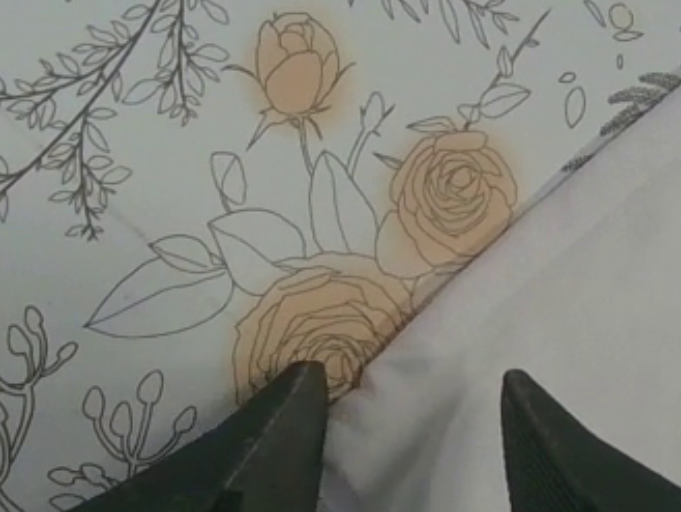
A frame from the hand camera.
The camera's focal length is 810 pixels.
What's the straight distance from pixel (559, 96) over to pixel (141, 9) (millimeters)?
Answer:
85 mm
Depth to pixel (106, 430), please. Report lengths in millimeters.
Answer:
144 mm
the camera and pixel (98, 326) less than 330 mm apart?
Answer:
yep
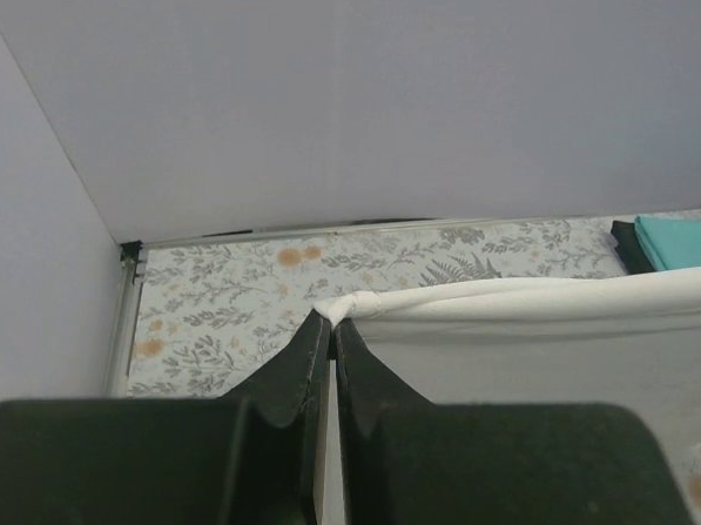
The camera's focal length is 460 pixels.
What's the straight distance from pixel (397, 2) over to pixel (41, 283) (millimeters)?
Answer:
545 mm
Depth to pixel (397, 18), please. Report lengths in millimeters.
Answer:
568 mm
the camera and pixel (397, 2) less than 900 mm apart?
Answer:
yep
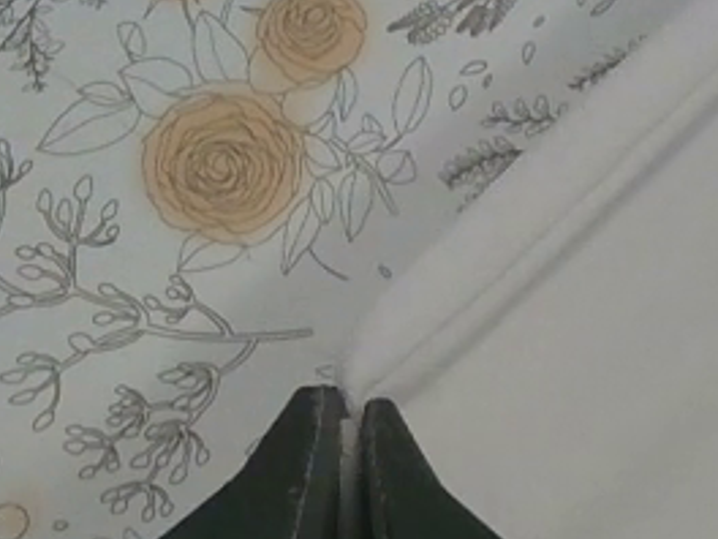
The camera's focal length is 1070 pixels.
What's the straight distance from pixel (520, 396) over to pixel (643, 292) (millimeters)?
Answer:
36 mm
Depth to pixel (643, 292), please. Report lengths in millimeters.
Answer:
235 mm
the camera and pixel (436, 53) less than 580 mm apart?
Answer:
yep
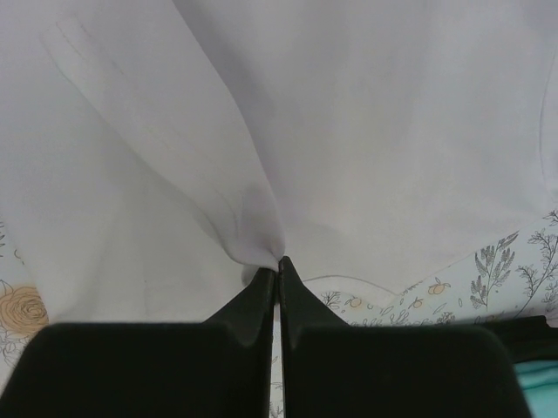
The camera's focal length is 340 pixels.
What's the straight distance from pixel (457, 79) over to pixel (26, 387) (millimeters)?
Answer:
225 mm
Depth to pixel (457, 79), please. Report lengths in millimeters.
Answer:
193 mm
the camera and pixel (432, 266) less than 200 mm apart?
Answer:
nope
